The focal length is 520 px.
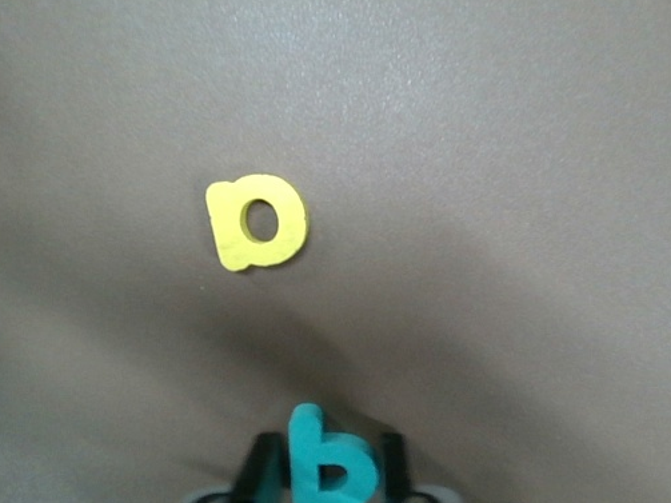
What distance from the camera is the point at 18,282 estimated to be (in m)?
0.151

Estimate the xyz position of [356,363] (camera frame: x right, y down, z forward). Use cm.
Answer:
(0.6, 3.3, 15.1)

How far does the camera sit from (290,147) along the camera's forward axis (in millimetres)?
143

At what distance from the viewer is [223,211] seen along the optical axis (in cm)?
14.2

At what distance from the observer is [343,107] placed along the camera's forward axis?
0.141 m

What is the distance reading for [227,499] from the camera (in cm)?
12.1

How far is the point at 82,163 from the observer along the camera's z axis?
5.72 inches

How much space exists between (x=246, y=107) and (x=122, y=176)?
0.039m

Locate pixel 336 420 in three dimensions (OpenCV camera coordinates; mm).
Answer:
(1, 51, 154)

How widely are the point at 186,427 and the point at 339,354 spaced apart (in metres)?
0.052

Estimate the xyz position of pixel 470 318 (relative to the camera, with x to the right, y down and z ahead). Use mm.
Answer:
(39, 19, 148)

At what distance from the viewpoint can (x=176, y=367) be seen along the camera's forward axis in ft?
0.502

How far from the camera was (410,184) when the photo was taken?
0.143 metres

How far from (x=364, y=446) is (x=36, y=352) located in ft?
0.326

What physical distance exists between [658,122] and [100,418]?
7.15 inches

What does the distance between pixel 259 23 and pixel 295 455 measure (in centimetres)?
11.7

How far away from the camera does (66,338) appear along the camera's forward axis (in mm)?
153

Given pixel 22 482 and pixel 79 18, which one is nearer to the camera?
pixel 79 18
